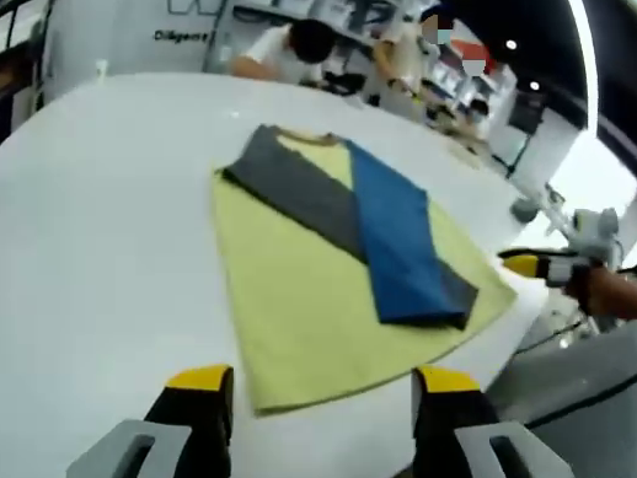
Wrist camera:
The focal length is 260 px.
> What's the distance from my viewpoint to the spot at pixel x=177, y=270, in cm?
17.2 centimetres
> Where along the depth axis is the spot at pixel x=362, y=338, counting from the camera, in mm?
182 millimetres
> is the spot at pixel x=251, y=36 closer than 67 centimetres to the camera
No
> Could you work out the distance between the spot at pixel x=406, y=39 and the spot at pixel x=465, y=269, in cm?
163.6 centimetres
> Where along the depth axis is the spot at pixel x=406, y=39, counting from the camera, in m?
1.228 metres
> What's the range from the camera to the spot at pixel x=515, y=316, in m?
0.277 metres
